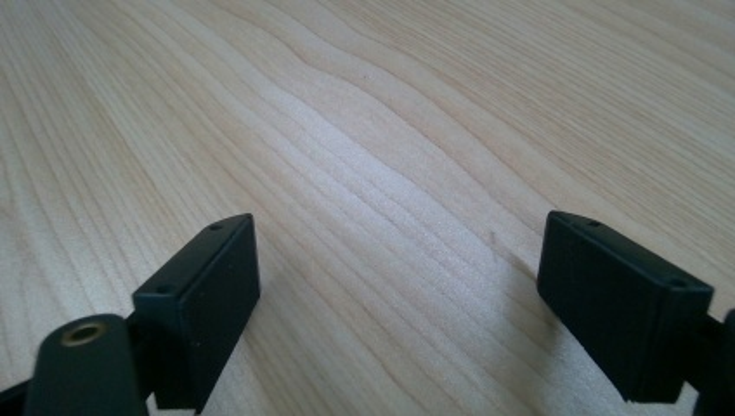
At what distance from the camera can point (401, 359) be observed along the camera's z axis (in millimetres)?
95

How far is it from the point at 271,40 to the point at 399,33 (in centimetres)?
5.2

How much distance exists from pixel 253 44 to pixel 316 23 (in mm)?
28

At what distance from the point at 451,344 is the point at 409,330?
0.037ft

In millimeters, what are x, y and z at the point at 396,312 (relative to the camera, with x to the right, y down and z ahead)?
(8, 28, 101)

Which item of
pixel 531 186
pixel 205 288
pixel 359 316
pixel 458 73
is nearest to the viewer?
pixel 205 288

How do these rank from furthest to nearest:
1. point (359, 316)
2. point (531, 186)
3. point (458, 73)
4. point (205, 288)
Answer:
point (458, 73), point (531, 186), point (359, 316), point (205, 288)

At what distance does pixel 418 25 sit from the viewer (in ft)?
0.517

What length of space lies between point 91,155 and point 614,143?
17.7cm

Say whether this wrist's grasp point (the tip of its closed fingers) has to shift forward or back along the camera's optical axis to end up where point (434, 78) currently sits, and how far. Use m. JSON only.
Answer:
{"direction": "forward", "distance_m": 0.030}

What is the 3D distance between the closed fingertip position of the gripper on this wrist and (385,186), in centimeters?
1.7

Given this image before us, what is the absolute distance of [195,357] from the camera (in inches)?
2.45

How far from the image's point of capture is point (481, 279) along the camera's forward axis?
105 millimetres

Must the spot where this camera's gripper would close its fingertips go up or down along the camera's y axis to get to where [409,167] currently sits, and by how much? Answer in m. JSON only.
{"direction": "up", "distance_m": 0.022}

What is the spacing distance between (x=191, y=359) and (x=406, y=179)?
0.080 metres

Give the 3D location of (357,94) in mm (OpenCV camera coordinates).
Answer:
(-3, -42, 138)

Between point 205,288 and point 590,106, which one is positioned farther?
point 590,106

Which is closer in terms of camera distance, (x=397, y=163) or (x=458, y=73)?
(x=397, y=163)

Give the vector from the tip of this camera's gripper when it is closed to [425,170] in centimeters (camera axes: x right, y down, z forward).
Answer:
(1.0, -2.1, 1.0)

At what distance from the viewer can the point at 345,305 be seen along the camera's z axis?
10.1 centimetres

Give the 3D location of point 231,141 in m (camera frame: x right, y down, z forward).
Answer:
(-0.046, -0.023, 0.127)

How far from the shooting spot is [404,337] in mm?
98

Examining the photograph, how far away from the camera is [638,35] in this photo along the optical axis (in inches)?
6.19

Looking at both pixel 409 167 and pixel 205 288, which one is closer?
pixel 205 288

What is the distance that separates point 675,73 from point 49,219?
8.91 inches

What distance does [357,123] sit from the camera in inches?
5.18

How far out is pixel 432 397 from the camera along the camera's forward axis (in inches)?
3.58
